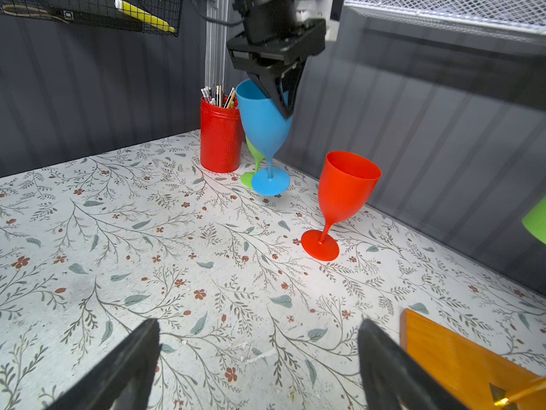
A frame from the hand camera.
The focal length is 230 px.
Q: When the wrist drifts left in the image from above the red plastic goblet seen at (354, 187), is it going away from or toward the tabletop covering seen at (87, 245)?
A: Toward.
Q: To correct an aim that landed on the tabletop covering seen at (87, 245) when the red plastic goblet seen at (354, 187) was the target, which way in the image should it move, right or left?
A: Right.
